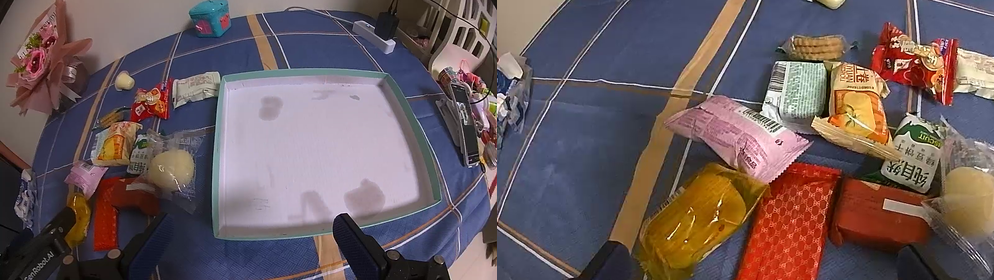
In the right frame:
the pale bun at pixel x=974, y=196 to the pale teal pack at pixel x=799, y=91 dist	6.4 inches.
the pink pack at pixel x=738, y=132 observed depth	9.1 inches.
